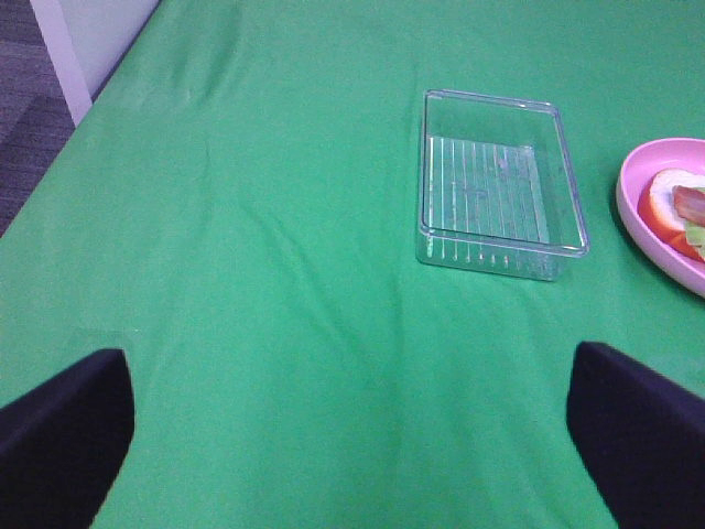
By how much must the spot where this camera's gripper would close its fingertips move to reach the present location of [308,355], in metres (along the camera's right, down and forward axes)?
(-0.030, 0.052, 0.275)

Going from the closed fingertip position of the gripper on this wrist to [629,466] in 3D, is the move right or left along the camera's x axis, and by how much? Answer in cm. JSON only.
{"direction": "right", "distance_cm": 5.1}

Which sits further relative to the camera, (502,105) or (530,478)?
(502,105)

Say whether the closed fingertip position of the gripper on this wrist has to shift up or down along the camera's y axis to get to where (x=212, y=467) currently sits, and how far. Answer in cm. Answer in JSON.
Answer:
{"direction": "down", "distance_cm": 11.0}

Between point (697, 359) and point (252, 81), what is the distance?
491 millimetres

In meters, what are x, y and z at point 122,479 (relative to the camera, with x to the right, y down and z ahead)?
(-0.138, 0.145, 0.332)

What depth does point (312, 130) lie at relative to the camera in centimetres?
55.3

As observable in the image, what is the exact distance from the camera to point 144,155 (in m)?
0.51

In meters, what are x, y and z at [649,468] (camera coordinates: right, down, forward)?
(0.051, 0.039, 0.094)

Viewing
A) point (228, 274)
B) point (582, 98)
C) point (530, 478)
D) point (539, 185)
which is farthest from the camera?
point (582, 98)

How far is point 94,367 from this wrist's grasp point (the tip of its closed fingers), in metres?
0.05

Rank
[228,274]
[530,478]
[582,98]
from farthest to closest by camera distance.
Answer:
[582,98]
[228,274]
[530,478]

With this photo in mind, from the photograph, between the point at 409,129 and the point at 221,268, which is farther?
the point at 409,129

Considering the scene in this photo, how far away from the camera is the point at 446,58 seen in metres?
0.66

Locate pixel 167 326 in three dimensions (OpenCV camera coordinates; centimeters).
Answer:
(-13.3, 6.3, 39.9)

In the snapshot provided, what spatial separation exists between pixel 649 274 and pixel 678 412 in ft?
1.45

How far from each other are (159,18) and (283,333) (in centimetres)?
45.0

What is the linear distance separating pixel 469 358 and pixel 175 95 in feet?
1.29

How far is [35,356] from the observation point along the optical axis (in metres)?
0.38

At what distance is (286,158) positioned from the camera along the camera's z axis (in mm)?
524

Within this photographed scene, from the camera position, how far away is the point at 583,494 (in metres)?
0.35

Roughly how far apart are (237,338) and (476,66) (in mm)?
449

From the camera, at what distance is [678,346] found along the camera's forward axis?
17.04 inches

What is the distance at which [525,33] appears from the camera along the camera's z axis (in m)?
0.72

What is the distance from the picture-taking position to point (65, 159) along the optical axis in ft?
1.62

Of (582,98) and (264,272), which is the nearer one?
(264,272)

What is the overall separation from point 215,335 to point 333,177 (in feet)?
0.63
